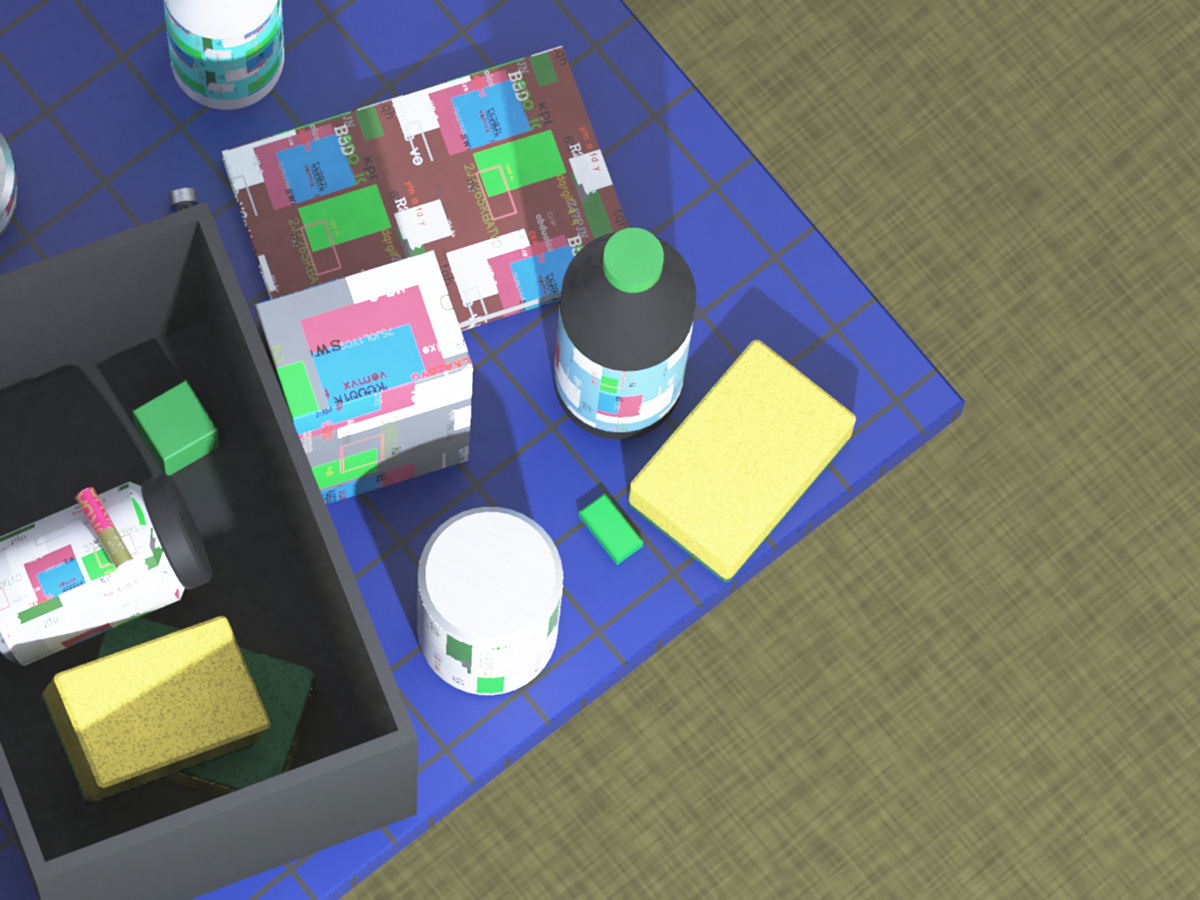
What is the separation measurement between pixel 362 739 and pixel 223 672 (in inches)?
4.13

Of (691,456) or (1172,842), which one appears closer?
(691,456)

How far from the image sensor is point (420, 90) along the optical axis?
298.0cm

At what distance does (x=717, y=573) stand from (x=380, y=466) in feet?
0.618

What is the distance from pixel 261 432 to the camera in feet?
9.444

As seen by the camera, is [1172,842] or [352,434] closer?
[352,434]

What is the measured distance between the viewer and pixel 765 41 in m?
3.890

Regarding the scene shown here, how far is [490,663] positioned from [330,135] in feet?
1.065

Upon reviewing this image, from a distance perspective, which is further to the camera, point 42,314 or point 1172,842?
point 1172,842

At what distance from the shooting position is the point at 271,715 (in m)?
2.855

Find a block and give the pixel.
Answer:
[176,428]

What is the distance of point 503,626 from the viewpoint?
2.797 m

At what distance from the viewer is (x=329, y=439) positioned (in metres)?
2.813

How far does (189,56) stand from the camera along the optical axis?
9.592 ft

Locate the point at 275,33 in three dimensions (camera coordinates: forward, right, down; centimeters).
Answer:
(292.5, -17.2, -22.1)

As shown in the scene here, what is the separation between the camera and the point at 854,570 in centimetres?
378.2

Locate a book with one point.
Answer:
(438, 187)

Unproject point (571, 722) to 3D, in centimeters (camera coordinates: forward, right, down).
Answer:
(374.5, -1.9, 18.5)

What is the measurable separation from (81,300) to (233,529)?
160mm
